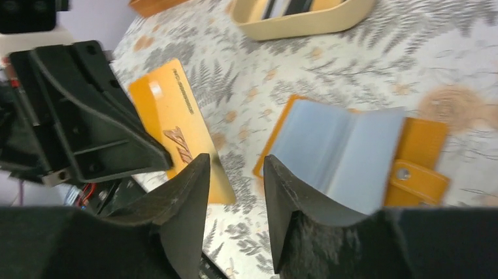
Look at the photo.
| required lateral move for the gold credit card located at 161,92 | left |
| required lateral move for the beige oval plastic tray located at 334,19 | right |
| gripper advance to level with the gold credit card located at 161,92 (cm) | 3.6 |
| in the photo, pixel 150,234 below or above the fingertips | below |
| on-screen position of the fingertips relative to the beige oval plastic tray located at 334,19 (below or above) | below |
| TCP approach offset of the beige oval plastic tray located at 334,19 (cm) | 20.8 |
